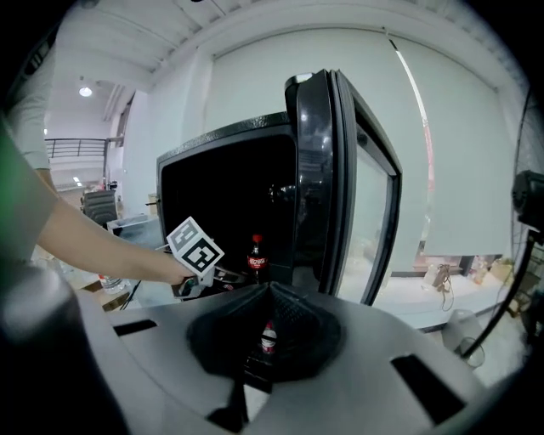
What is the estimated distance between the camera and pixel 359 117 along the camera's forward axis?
0.309 feet

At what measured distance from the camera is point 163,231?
27.0 cm

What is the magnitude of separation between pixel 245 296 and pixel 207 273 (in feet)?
0.626

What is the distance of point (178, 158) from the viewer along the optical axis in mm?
200

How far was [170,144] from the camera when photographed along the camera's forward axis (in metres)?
0.826

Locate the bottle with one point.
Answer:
(257, 255)

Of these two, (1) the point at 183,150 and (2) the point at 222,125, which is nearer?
(1) the point at 183,150

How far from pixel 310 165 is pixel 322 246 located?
0.197ft

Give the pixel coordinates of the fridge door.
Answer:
(327,170)

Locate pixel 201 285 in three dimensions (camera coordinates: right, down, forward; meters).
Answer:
(-0.149, 0.141, 0.234)

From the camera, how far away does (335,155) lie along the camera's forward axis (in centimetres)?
7.6

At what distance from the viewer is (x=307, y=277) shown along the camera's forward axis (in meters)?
0.101

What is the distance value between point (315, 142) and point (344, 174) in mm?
31

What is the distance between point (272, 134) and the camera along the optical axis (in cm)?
13.1

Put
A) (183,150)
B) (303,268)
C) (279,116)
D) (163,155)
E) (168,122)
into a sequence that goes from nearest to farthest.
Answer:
(303,268)
(279,116)
(183,150)
(163,155)
(168,122)

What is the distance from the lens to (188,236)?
20.1cm

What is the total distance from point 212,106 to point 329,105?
130.9 centimetres

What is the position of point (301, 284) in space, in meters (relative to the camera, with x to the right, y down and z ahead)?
(0.025, 0.057, 0.106)

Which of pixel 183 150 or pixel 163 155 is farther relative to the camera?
pixel 163 155
